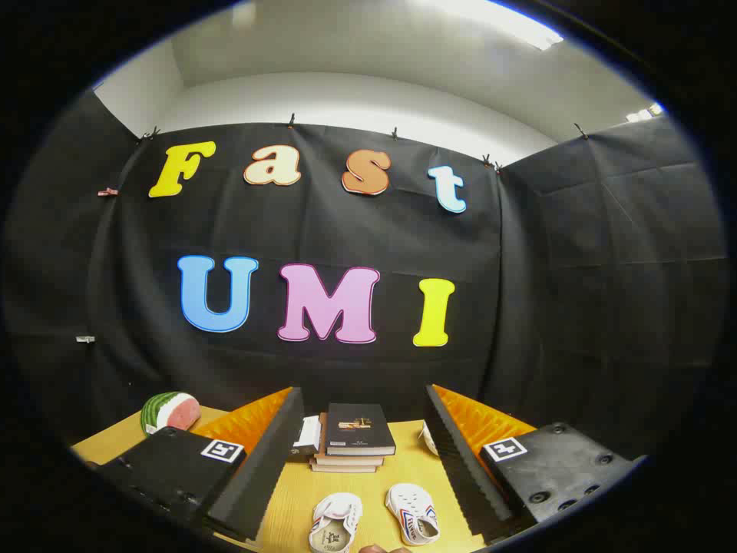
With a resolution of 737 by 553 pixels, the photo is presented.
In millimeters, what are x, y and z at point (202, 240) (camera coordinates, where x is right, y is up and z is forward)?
(-633, 163, 804)

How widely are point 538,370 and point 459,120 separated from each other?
65.94 inches

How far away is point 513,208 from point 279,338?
49.89 inches

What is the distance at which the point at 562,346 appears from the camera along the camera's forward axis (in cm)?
72.1

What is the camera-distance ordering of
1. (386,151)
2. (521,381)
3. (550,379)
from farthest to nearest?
(386,151)
(521,381)
(550,379)

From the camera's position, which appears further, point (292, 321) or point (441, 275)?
point (441, 275)

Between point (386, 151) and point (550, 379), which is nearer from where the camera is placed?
point (550, 379)

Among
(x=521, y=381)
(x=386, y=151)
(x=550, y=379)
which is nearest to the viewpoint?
(x=550, y=379)

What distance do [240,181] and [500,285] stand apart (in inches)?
49.58

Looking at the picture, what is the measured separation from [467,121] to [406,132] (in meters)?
0.564

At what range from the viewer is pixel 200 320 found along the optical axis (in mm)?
765

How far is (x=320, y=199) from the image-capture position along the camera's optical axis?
2.998 ft

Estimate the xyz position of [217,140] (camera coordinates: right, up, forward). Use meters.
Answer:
(-0.702, 0.741, 0.856)

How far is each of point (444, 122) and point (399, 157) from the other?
586 mm

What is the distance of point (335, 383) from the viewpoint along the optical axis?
83.9 cm

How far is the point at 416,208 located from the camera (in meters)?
1.020

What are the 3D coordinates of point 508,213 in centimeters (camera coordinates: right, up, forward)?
(71.1, 37.2, 110.8)

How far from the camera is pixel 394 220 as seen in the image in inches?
38.77

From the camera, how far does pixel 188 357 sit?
72.3cm

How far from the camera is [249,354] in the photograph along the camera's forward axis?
0.791 meters

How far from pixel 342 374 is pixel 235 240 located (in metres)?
0.690

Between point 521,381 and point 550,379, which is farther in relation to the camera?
point 521,381

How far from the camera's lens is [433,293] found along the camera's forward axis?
97.5 cm
